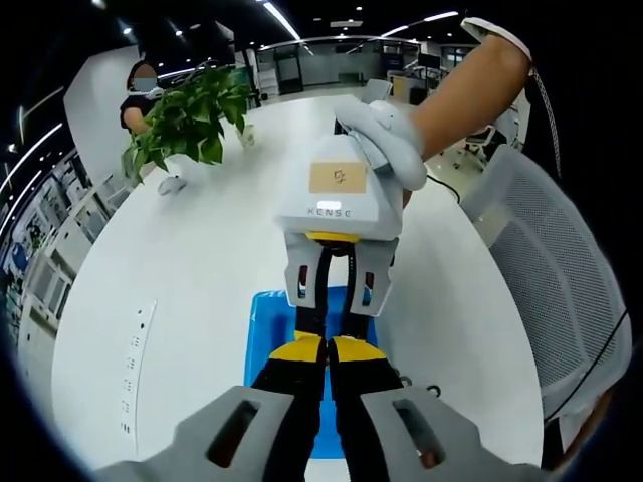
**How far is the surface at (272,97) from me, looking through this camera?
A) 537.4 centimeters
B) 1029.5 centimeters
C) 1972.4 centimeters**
A

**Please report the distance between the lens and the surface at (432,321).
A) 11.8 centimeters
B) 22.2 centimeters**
B

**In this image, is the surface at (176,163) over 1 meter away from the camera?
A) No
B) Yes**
A

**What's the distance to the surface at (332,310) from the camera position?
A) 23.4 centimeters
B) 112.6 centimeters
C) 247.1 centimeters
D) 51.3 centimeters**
A

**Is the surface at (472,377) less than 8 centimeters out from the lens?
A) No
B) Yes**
A

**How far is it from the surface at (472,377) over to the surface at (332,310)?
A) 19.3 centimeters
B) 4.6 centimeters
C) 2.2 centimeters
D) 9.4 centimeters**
A

